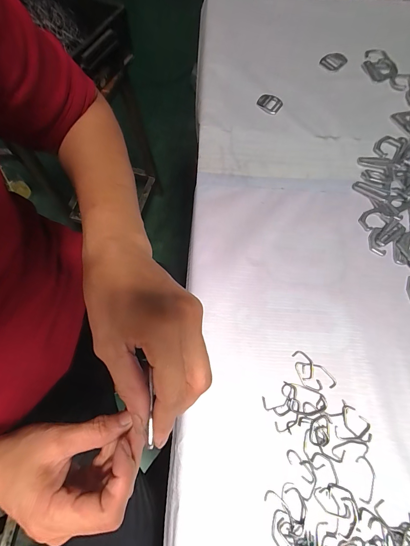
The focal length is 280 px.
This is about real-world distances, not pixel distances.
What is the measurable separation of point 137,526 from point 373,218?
57.5 cm

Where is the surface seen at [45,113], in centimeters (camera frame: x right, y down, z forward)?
(-12.4, -12.4, 20.9)

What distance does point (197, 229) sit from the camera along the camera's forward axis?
0.375m

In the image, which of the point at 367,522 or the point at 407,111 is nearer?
the point at 367,522

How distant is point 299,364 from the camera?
329mm

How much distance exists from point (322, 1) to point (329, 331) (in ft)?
2.260

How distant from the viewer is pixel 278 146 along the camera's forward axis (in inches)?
17.07

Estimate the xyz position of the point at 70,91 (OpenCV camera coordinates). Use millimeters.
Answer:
(-116, -158, 233)

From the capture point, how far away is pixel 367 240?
38.4 centimetres

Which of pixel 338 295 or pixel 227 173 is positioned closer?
pixel 338 295

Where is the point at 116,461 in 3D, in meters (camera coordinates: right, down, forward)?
(-0.059, 0.124, 0.191)

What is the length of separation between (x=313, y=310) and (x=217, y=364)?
134 mm

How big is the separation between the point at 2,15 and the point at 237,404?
37.5 centimetres

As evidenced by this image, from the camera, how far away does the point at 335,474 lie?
0.298 meters

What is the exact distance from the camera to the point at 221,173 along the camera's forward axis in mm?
409

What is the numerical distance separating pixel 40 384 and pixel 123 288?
8.28 inches

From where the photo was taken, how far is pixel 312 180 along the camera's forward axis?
410 mm

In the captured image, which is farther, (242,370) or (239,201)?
(239,201)

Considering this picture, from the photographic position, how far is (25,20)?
0.603 feet

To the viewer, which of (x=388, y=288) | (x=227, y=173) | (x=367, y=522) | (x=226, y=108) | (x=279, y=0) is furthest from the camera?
(x=279, y=0)

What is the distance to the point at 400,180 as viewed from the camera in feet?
1.363

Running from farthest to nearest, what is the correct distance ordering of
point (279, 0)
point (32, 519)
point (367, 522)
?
point (279, 0), point (367, 522), point (32, 519)

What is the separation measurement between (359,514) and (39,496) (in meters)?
0.291
